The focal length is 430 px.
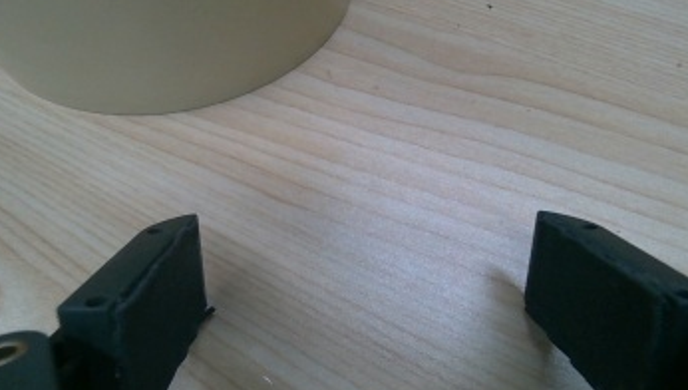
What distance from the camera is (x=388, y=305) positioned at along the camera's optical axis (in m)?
0.10

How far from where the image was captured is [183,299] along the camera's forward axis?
7.6 cm

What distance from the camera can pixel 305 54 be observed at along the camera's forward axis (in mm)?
141

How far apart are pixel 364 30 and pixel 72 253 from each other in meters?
0.11

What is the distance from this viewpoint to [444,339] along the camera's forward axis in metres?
0.10

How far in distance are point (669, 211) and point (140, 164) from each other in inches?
5.73

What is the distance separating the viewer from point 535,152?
127 millimetres

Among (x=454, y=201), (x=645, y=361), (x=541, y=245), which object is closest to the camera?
(x=645, y=361)

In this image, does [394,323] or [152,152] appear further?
[152,152]

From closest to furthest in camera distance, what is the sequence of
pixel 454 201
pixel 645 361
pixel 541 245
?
pixel 645 361, pixel 541 245, pixel 454 201

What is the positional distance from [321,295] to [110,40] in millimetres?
81

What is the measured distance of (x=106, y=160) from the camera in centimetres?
12.1

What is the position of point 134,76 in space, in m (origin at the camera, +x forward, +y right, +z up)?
(0.115, -0.057, 0.032)

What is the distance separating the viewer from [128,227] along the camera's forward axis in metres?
0.11

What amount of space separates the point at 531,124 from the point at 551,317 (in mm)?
69

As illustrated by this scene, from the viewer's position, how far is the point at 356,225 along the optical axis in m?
0.11

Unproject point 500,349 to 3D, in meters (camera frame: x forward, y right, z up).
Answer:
(0.098, 0.035, -0.035)

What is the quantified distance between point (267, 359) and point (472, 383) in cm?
4.5

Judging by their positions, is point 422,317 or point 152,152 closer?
point 422,317

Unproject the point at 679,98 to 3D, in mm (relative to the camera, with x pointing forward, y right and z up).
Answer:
(139, 105, 30)

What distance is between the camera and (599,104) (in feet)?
0.45

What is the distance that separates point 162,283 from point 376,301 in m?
0.05

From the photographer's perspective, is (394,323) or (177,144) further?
(177,144)
